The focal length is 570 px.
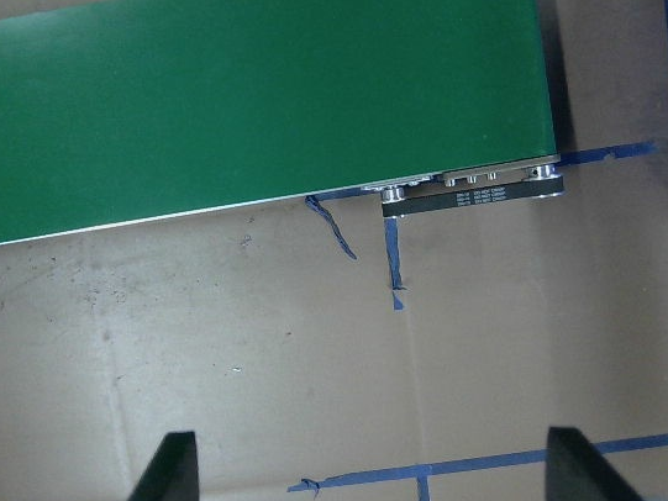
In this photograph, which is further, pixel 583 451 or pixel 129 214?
pixel 129 214

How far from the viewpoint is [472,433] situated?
1.581 feet

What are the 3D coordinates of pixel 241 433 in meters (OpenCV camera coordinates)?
(-0.078, 0.154, 0.485)

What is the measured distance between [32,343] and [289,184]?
269 mm

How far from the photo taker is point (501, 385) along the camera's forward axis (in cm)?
47.7

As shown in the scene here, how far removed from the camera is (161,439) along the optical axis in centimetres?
48.7

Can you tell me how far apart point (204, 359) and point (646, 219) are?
0.376 metres

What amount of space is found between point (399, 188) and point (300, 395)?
7.69 inches

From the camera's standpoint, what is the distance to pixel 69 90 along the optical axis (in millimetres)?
387

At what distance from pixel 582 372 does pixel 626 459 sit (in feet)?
0.275

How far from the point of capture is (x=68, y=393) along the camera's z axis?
0.484 m

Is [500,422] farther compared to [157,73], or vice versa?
[500,422]

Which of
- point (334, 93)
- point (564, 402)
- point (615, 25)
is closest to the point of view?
point (334, 93)

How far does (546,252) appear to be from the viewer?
46.5 cm

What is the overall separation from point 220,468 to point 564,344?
0.998 ft

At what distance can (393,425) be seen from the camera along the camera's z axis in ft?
1.582

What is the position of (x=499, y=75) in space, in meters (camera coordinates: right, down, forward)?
(0.110, -0.116, 0.381)

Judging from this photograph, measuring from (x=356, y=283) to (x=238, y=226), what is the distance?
106 millimetres

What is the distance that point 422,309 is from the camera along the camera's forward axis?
0.472m

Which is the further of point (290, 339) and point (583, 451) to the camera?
point (290, 339)

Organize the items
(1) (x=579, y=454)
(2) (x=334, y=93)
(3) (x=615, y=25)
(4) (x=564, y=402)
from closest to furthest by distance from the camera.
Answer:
(1) (x=579, y=454), (2) (x=334, y=93), (3) (x=615, y=25), (4) (x=564, y=402)

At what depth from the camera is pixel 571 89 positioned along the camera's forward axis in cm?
45.1

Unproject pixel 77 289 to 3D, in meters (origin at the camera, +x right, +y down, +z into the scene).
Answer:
(-0.213, 0.032, 0.474)
